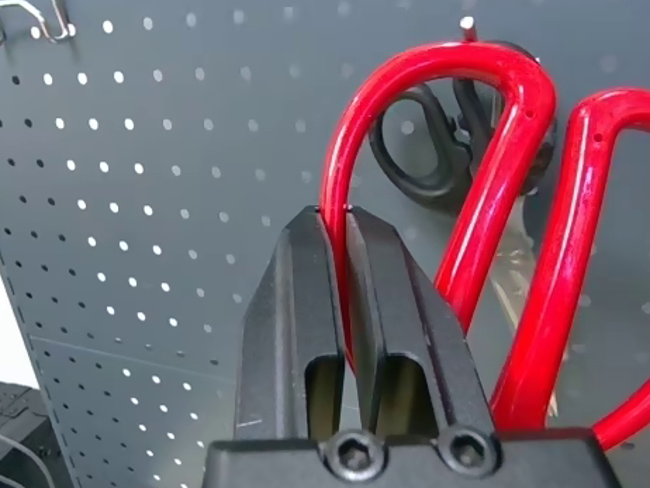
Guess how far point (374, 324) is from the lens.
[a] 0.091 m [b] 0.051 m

a

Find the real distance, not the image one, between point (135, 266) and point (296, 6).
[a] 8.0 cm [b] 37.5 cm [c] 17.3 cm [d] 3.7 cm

c

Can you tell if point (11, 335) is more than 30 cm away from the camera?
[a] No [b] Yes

b

